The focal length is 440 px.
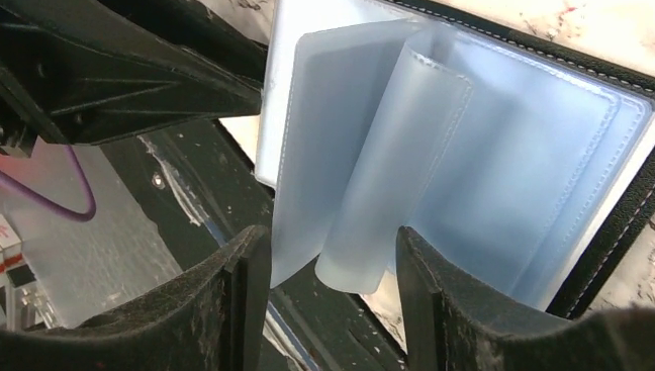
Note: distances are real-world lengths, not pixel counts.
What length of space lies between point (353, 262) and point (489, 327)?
0.095 metres

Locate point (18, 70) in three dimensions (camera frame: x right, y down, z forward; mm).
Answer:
(-98, -37, 143)

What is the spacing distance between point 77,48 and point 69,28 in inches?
0.84

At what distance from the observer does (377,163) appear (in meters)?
0.135

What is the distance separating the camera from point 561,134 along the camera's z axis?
0.405 feet

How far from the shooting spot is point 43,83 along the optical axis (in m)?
0.156

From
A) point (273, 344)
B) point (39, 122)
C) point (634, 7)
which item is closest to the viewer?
point (634, 7)

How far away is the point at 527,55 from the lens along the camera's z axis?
126 mm

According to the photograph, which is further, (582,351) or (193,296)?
(193,296)

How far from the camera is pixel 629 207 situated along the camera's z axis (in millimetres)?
118

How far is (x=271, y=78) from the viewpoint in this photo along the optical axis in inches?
7.37

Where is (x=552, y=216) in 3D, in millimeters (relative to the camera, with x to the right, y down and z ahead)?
(69, 10, 130)

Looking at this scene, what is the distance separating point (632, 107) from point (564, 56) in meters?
0.024

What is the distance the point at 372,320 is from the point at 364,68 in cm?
13.4

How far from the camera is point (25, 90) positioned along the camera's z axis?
0.487 ft

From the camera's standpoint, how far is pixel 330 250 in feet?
0.518

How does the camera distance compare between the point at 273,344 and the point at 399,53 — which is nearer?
the point at 399,53

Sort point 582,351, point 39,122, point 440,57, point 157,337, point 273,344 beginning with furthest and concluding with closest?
point 273,344
point 39,122
point 440,57
point 157,337
point 582,351

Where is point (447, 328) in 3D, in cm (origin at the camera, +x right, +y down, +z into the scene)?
(2.0, 2.4, 7.3)

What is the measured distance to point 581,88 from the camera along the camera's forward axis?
118 mm

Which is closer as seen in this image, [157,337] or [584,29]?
[157,337]

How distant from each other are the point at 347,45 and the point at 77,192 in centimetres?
40.1

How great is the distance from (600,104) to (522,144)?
0.024 metres
